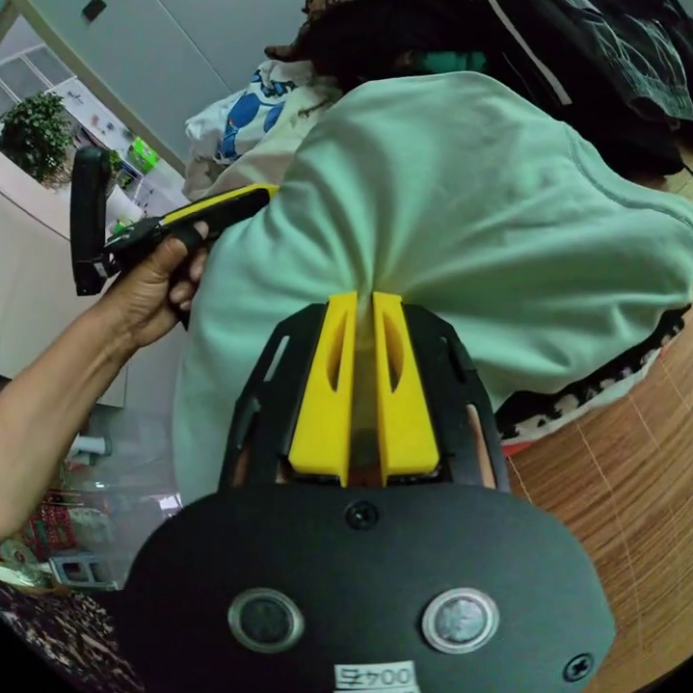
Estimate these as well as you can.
Operator: Which lies at the greater depth: the spot at (306, 329) or the spot at (291, 128)?
Robot: The spot at (291, 128)
Operator: What is the true 3D distance from the spot at (226, 148) to the spot at (306, 329)?
Robot: 42.6cm
Operator: The spot at (143, 247) is how far from the camera?
Robot: 14.5cm
Operator: In this picture, how far from the camera is the spot at (226, 148)?
Robot: 33.6cm
Operator: What's the length of the vector from the spot at (143, 247) to the spot at (152, 303)?
Robot: 4.1cm
Operator: Taking the spot at (152, 303) as the reference, how far behind it is the spot at (279, 106) in depth?
Robot: 12.6cm
Operator: What's the distance from my viewpoint to the spot at (196, 137)?
Robot: 35.7cm
Operator: Please determine how far apart the spot at (196, 137) and the spot at (279, 106) are.
Robot: 19.3cm
